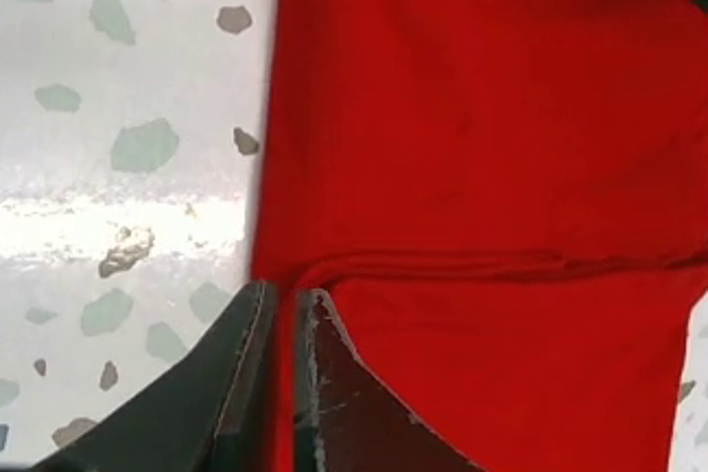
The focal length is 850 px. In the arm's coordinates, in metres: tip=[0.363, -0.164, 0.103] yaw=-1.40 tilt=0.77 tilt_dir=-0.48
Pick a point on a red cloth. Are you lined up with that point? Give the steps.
Red cloth: pixel (505, 108)
Spot straight below the gripper: (118, 172)
Error right in the image ≈ 0.128 m
Error up in the image ≈ 0.007 m
Image right, in the arm's axes = (cos(yaw), sin(yaw)) = (cos(-1.40), sin(-1.40)) = (0.170, -0.985)
Image up, in the arm's axes = (-sin(yaw), cos(yaw)) = (0.985, 0.170)
Move = error right · image right + error up · image up = 0.128 · (0.170, -0.985) + 0.007 · (0.985, 0.170) = (0.029, -0.125) m
Goal = tip + move = (0.363, -0.164) + (0.029, -0.125) = (0.392, -0.289) m
Length of the move = √(0.029² + (-0.125)²) = 0.128 m
Lined up (within 0.02 m)? 0.128 ≥ 0.02, so no
